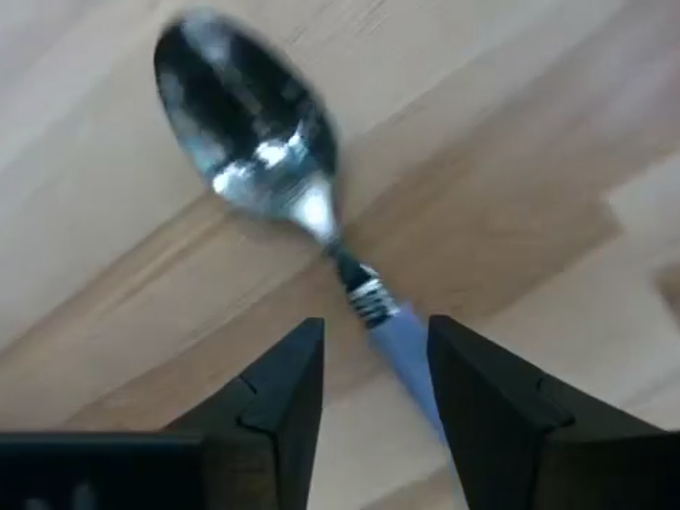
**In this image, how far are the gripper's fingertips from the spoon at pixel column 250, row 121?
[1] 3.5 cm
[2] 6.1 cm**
2

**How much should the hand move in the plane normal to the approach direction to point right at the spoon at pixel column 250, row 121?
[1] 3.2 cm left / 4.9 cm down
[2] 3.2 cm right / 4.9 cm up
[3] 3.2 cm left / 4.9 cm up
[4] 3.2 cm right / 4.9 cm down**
3

